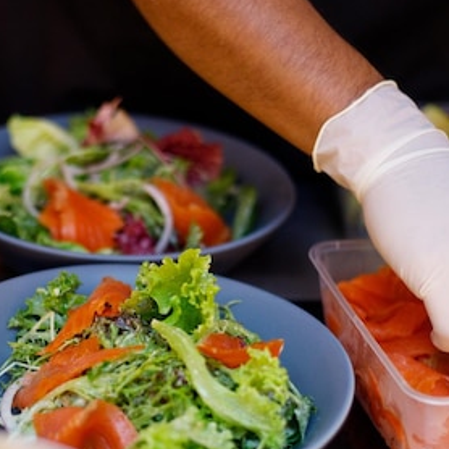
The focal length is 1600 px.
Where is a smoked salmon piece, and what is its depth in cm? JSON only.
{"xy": [65, 369], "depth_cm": 86.9}
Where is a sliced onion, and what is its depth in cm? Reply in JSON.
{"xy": [165, 212], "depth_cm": 111.0}
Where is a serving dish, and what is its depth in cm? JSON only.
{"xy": [254, 307], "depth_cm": 93.9}
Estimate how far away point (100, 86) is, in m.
1.325
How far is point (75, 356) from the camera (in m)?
0.877
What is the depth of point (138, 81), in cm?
130.5
